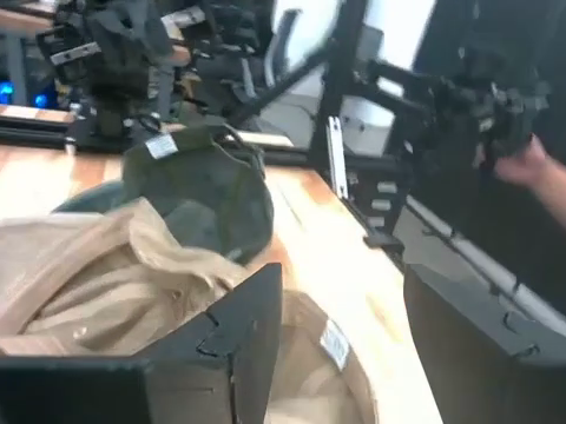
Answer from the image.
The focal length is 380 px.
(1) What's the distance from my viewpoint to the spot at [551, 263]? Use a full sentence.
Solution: Looking through the camera, the spot at [551, 263] is about 1.98 m away.
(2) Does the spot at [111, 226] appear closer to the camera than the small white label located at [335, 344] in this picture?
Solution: No.
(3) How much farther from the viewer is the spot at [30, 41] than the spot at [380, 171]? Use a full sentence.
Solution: From the viewpoint, the spot at [30, 41] is farther than the spot at [380, 171] by approximately 0.89 m.
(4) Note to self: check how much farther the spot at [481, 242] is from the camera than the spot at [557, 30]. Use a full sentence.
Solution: Relative to the camera, the spot at [481, 242] is deeper than the spot at [557, 30] by 0.52 m.
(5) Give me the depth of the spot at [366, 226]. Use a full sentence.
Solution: From where the picture was taken, the spot at [366, 226] is about 0.59 m away.
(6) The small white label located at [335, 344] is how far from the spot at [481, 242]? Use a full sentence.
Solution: The segment joining the spot at [481, 242] and the small white label located at [335, 344] has a length of 2.46 m.
